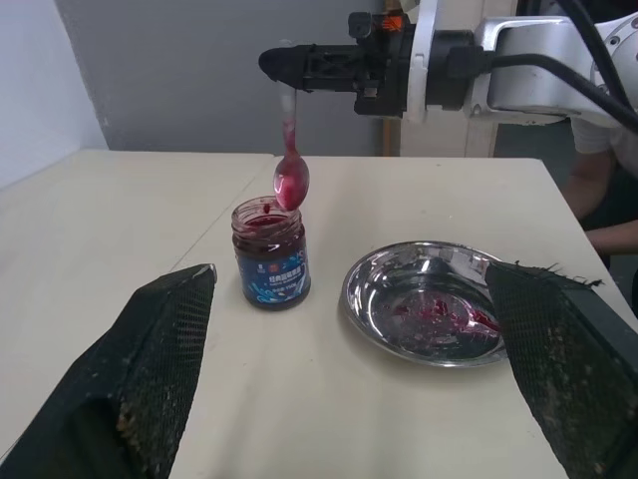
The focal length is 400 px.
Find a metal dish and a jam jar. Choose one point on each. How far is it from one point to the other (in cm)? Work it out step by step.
Metal dish: pixel (417, 296), depth ≈ 31.3 cm
Jam jar: pixel (269, 234), depth ≈ 28.1 cm
Difference across the image ≈ 12.3 cm
Depth difference = 31.3 - 28.1 = 3.2 cm
Distance = sqrt(difference across the image^2 + depth difference^2) = sqrt(12.3^2 + 3.2^2) = 12.7 cm
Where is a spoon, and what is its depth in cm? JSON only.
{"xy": [291, 180], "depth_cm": 25.4}
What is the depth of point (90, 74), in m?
0.743
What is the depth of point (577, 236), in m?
0.387
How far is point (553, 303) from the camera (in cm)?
7.3
